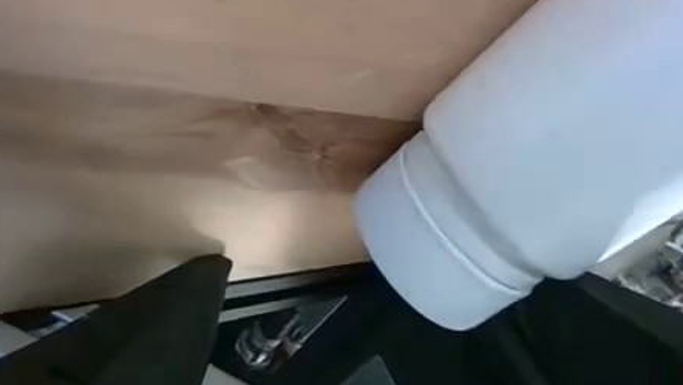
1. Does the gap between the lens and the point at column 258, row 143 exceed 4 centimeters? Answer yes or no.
yes
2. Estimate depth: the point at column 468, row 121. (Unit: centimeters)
Around 8.7 centimeters.
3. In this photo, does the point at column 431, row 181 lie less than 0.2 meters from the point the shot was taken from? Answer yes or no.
yes
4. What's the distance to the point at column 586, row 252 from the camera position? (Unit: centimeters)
Around 8.7 centimeters.
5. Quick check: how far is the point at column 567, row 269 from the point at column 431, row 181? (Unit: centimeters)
My estimate is 2.9 centimeters.
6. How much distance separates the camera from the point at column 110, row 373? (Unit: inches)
It's roughly 2.4 inches from the lens.
